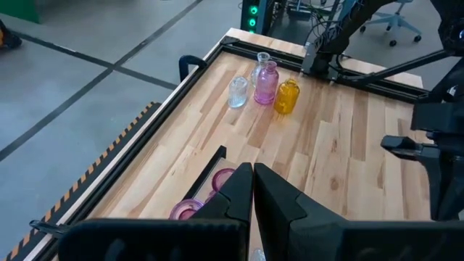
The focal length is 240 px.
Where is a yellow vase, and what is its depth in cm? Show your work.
Location: (288, 89)
Opposite edges: (282, 113), (291, 79)
Apparent span = √((291 - 282)² + (113 - 79)²) = 35 px
Actual span ≈ 10.0 cm
Depth = focal length × actual span / apparent span = 240 × 10.0 / 35 = 68.6 cm
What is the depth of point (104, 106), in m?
1.881
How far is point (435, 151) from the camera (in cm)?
29.2
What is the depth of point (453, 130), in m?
0.250
